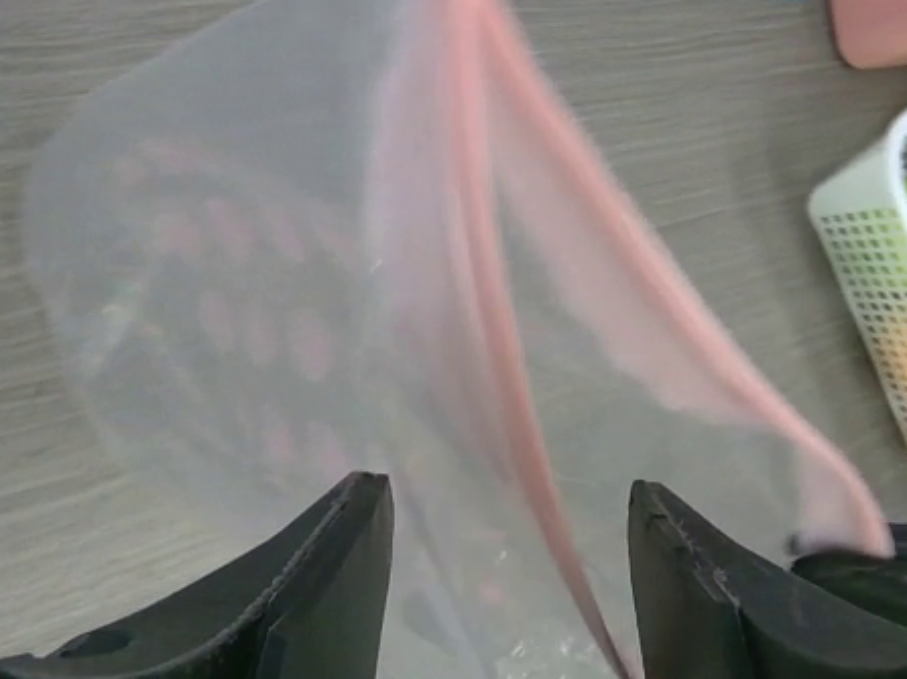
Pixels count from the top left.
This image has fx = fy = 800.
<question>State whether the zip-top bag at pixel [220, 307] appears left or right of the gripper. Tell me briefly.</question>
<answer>Should be left.</answer>
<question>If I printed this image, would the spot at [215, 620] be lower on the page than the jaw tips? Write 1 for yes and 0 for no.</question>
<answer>1.</answer>
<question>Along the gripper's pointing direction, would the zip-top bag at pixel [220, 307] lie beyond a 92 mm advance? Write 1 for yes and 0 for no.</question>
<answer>1</answer>
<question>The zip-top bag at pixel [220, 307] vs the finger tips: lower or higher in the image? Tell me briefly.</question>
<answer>The zip-top bag at pixel [220, 307] is higher in the image.</answer>
